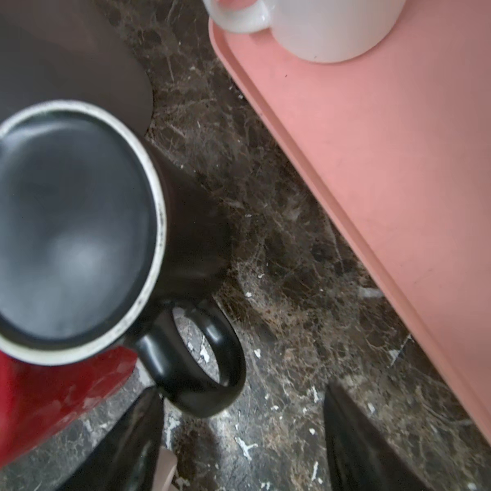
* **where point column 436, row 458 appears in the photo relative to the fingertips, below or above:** below
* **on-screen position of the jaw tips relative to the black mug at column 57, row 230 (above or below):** below
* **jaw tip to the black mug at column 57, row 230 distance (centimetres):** 8.0
